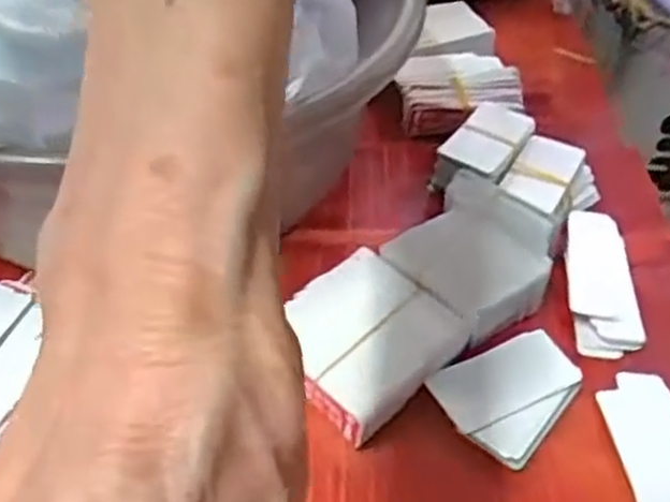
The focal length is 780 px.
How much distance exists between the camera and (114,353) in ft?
0.364

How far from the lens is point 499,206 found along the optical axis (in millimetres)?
373

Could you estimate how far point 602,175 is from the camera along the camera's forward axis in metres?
0.435

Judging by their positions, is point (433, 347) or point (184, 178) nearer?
point (184, 178)

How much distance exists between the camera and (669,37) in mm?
699

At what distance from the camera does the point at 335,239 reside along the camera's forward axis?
0.397m

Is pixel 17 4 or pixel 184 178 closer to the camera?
pixel 184 178

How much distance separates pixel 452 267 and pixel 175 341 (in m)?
0.251

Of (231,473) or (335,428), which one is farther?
(335,428)

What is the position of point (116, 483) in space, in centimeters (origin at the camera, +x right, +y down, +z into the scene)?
(-2.9, 3.1, 10.1)

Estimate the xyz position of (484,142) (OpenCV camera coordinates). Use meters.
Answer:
(0.078, -0.057, 0.411)

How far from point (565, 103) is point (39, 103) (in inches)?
13.40

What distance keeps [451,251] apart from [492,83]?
14.3cm

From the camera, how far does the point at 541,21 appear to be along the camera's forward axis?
545 mm

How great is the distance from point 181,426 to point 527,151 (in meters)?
0.341

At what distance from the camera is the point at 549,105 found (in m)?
0.488

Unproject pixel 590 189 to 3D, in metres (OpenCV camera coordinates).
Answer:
(0.134, -0.033, 0.416)

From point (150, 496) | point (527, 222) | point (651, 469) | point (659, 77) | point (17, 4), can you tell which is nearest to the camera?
point (150, 496)

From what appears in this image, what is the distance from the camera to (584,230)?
0.399 metres

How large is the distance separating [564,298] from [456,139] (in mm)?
102

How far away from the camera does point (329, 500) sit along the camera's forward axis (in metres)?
0.298

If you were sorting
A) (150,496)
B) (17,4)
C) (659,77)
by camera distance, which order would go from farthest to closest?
(659,77), (17,4), (150,496)

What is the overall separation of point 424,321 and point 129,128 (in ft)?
0.749
